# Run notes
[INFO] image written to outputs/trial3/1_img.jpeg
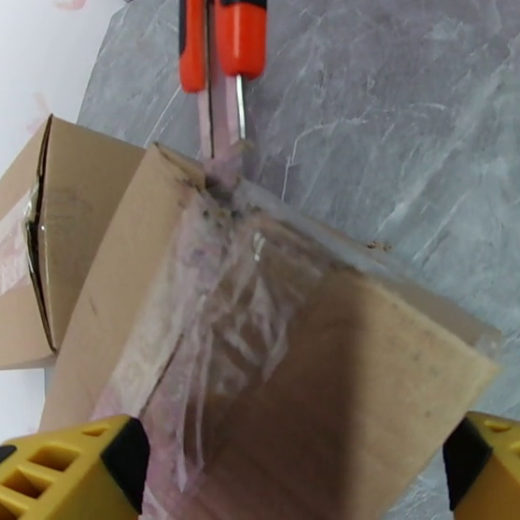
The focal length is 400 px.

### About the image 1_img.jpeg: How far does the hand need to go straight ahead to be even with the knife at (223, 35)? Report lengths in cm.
4.7

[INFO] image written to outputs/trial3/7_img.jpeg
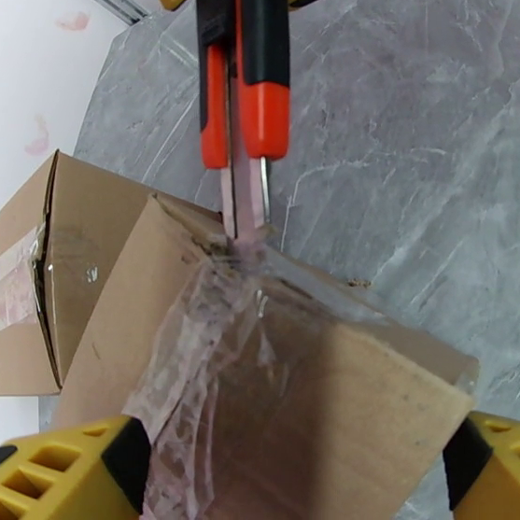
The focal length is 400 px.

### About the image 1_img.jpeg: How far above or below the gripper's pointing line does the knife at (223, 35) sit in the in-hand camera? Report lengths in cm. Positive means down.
-9.1

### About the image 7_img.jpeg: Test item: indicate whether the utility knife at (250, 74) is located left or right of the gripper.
left

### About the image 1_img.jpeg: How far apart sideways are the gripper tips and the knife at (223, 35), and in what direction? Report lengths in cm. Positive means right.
-2.2

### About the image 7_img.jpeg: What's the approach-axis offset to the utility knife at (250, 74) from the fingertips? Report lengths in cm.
4.8

